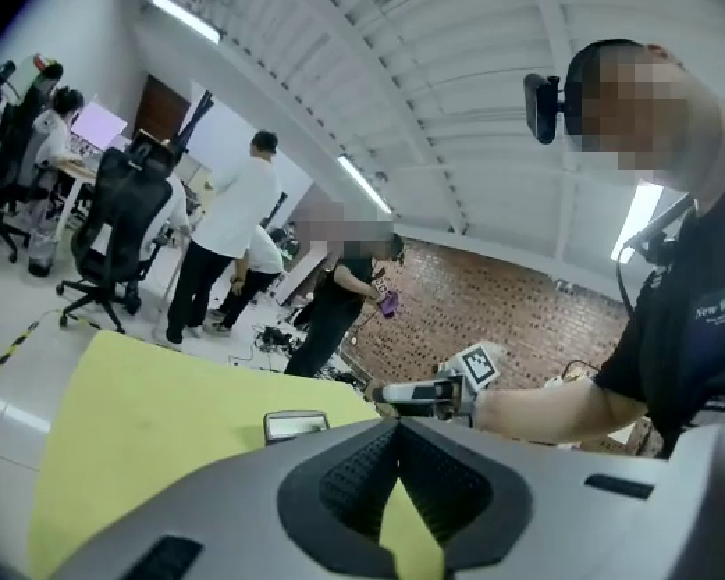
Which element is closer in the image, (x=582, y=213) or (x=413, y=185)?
(x=582, y=213)

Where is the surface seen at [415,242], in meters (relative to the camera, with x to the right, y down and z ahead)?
(0.923, -0.856, 3.645)

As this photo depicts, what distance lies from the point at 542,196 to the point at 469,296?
1504 millimetres

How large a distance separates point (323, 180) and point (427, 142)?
2.199 metres

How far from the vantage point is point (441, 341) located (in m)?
2.567

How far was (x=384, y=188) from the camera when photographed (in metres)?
3.601

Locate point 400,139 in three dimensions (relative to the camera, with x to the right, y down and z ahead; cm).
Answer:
(40.5, -186.8, 231.7)

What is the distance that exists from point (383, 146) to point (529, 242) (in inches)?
94.91

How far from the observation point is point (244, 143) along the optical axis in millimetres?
4711

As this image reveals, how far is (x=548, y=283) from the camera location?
6.439 ft

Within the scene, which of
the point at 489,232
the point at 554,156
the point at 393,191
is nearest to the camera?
the point at 554,156

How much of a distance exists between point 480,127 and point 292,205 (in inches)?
312.25

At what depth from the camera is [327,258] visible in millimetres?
4933

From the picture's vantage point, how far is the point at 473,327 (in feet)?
7.769

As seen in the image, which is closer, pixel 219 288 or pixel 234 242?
pixel 234 242

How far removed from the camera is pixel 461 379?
11.06 inches

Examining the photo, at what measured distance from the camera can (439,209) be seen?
3187 millimetres
